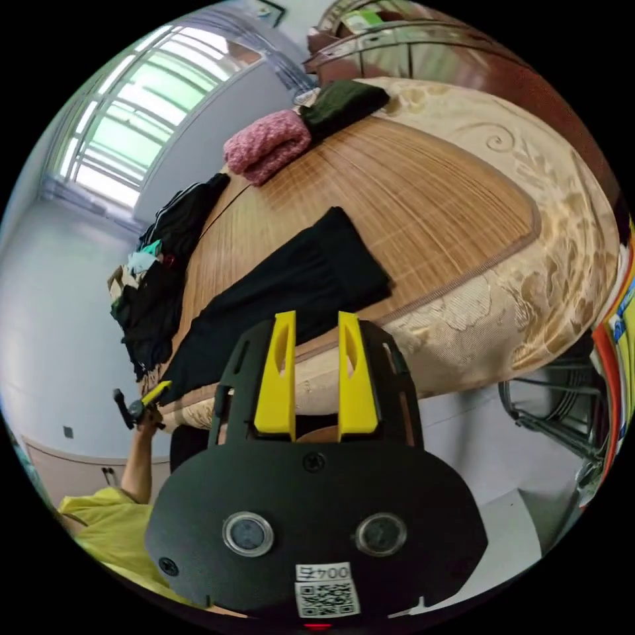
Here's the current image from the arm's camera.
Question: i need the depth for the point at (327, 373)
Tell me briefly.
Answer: 0.288 meters.

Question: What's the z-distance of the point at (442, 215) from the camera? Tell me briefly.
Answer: About 0.247 meters.

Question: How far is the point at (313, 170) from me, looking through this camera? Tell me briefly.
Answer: About 0.488 meters.

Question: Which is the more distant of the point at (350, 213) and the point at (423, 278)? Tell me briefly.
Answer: The point at (350, 213).

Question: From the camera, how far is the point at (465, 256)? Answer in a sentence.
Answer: It's 0.218 meters away.

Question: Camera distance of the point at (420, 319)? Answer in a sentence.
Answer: It's roughly 0.238 meters from the lens.

